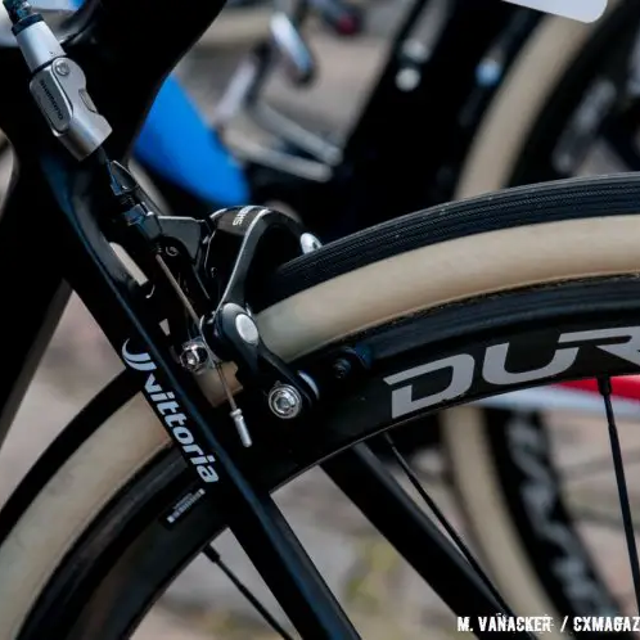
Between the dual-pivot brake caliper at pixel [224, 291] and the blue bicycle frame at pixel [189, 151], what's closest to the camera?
the dual-pivot brake caliper

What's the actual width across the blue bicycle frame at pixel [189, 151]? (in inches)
~1.4 inches

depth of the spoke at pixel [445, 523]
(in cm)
~58.4 centimeters

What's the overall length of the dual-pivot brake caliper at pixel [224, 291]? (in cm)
~9.1 centimeters

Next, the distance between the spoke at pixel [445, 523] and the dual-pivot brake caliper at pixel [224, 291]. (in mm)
~113 millimeters

